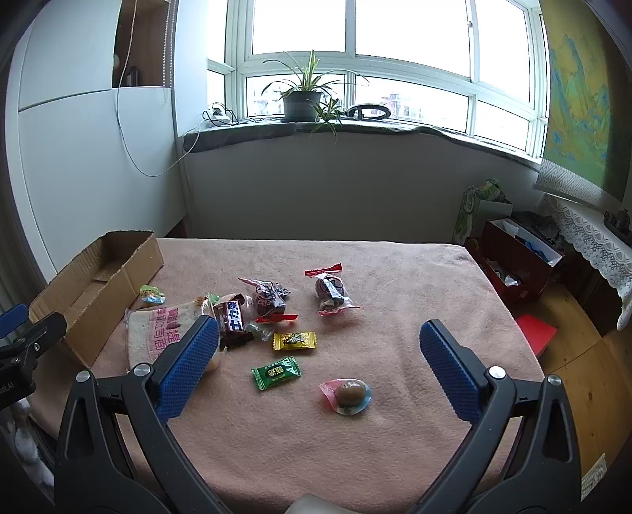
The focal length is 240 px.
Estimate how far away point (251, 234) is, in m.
0.907
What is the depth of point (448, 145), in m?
0.719
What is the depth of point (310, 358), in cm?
24.0
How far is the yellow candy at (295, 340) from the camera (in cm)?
26.2
